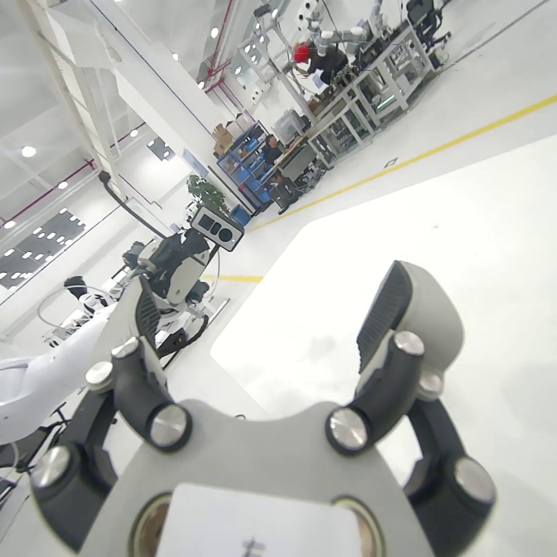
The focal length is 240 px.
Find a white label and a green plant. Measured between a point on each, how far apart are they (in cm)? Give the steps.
White label: pixel (209, 521), depth ≈ 4.5 cm
Green plant: pixel (204, 192), depth ≈ 571.4 cm
Offset in the image plane ≈ 219.0 cm
Depth offset = 571.4 - 4.5 = 566.9 cm
Distance = √(offset in the image plane² + depth offset²) = √(219.0² + 566.9²) = 607.7 cm
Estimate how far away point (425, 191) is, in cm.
51.7
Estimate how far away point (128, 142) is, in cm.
670.4
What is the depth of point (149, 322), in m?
0.10
